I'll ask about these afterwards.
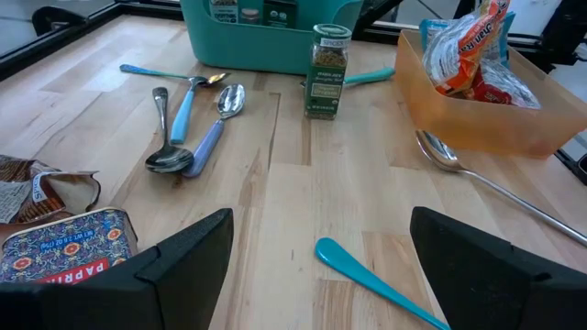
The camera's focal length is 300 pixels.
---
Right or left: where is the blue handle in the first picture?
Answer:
left
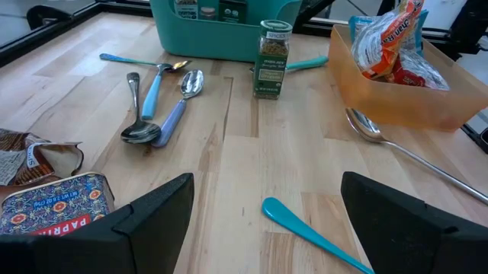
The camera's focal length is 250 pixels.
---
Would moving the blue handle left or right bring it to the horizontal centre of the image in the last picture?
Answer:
right
